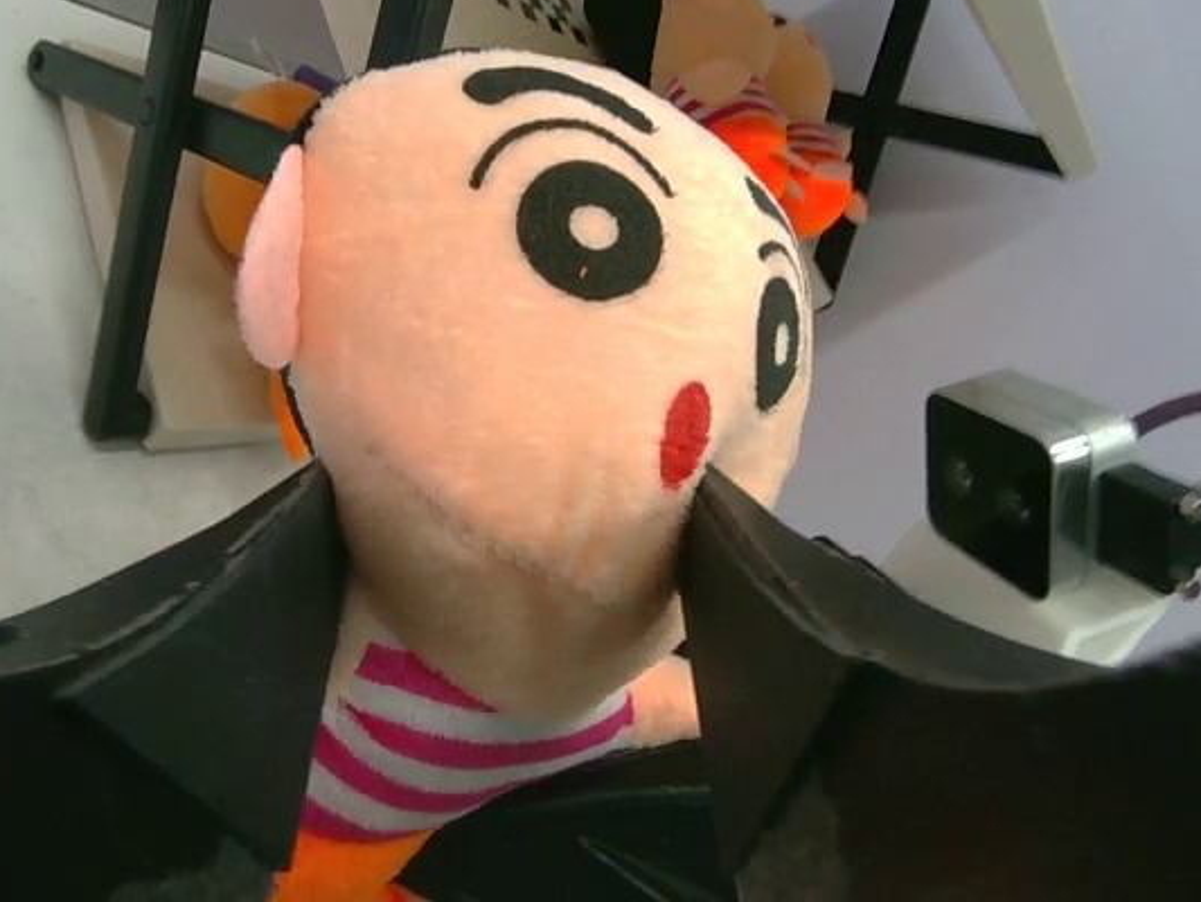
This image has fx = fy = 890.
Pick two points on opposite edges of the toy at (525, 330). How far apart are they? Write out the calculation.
Actual size ≈ 12.2 cm
Edge pixels: (506, 51), (557, 771)
Apparent size = √((557 - 506)² + (771 - 51)²) = 722 px
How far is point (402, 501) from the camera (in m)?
0.118
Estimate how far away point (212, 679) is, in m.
0.089
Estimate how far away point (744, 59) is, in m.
0.506
